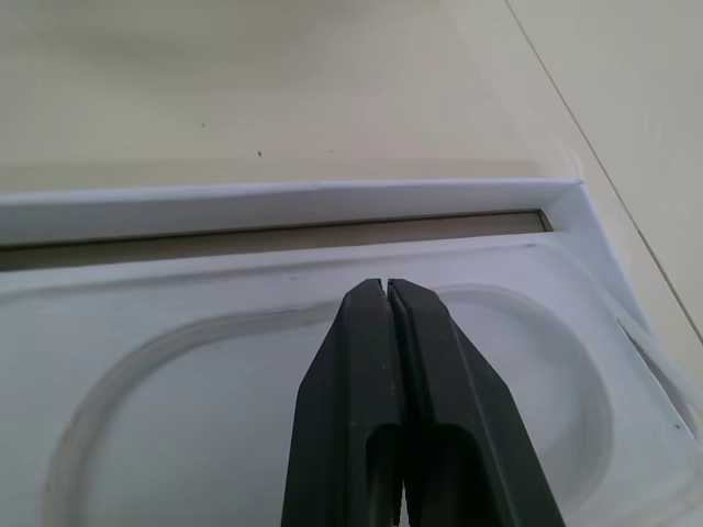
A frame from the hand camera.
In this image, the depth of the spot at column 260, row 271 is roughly 10.8 cm.
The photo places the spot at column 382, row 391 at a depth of 6.0 cm.
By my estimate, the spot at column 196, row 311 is 9.9 cm from the camera.
